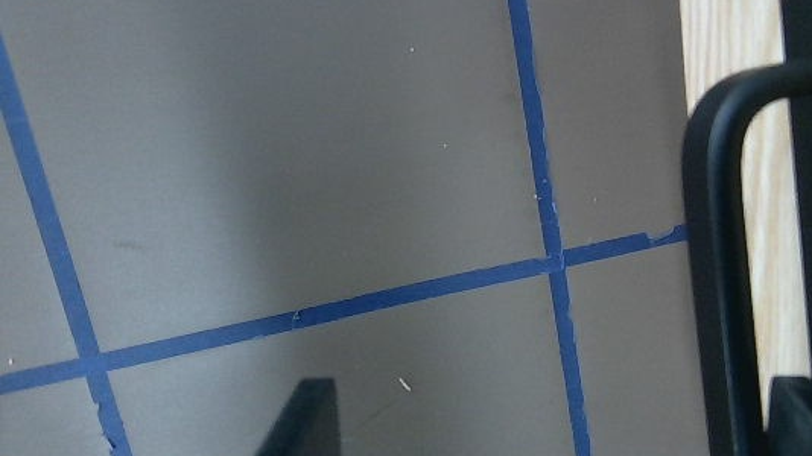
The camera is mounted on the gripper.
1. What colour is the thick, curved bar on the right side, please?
The curved bar is black.
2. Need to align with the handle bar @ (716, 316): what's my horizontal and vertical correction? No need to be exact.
right 32 mm, up 24 mm
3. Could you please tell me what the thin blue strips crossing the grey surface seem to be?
Strips of blue tape
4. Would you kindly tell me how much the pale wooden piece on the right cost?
Sorry, the photo can't show that.
